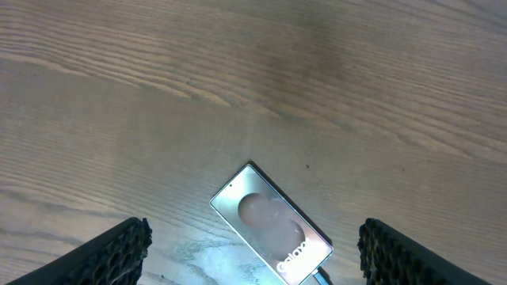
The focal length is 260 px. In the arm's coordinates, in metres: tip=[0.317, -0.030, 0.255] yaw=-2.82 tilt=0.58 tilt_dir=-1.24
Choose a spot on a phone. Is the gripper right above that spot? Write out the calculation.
Phone: at (254, 207)
Where the gripper would land: (255, 191)
Error right in the picture ≈ -0.001 m
Error up in the picture ≈ -0.021 m
Picture right, in the arm's axes = (cos(yaw), sin(yaw)) = (cos(-2.82), sin(-2.82)) = (-0.949, -0.316)
Picture up, in the arm's axes = (-sin(yaw), cos(yaw)) = (0.316, -0.949)
Move = error right * picture right + error up * picture up = -0.001 * (-0.949, -0.316) + (-0.021) * (0.316, -0.949) = (-0.006, 0.020) m
Goal = tip + move = (0.317, -0.030) + (-0.006, 0.020) = (0.311, -0.010) m
Distance to move = sqrt((-0.006)^2 + 0.020^2) = 0.021 m
Lined up (within 0.02 m)? 0.021 >= 0.02, so no
